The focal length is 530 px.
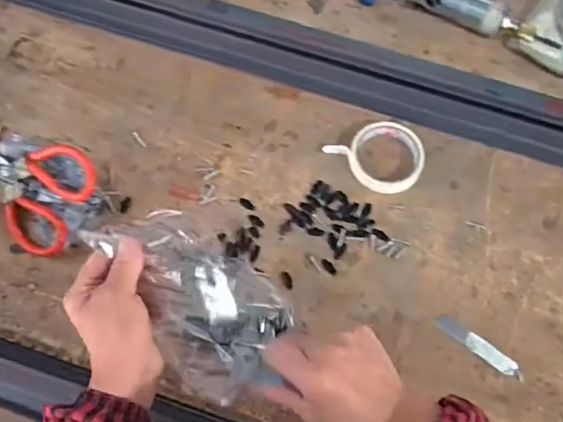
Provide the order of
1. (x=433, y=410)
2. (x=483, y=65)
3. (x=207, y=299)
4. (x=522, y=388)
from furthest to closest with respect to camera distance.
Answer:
1. (x=483, y=65)
2. (x=522, y=388)
3. (x=207, y=299)
4. (x=433, y=410)

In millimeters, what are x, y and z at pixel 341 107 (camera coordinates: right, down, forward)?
(79, -132, 728)

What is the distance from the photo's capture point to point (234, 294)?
44.9 cm

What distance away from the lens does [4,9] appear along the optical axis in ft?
2.531

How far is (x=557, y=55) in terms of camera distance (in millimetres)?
754

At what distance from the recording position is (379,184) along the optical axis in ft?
2.207

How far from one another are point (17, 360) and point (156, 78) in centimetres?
40.2

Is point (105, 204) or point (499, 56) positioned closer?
point (105, 204)

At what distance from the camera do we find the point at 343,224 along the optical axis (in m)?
0.656

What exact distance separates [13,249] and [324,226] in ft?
1.248

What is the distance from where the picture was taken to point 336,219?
661mm

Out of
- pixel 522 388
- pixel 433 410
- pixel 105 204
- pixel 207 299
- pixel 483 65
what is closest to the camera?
pixel 433 410

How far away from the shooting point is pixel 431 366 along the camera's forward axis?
0.593m

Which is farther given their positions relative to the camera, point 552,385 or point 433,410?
point 552,385

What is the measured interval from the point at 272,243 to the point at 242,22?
0.956 feet

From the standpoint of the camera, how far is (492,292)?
62.5 centimetres

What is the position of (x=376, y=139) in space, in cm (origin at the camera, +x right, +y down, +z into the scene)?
(12.4, -8.8, 70.7)

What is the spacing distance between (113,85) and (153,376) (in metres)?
0.454

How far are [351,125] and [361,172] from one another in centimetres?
8.1

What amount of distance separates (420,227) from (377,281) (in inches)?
3.57

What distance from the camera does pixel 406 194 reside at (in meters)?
0.669

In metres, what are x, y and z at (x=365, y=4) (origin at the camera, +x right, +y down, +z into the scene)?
(0.116, -0.281, 0.782)

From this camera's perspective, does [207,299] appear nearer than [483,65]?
Yes
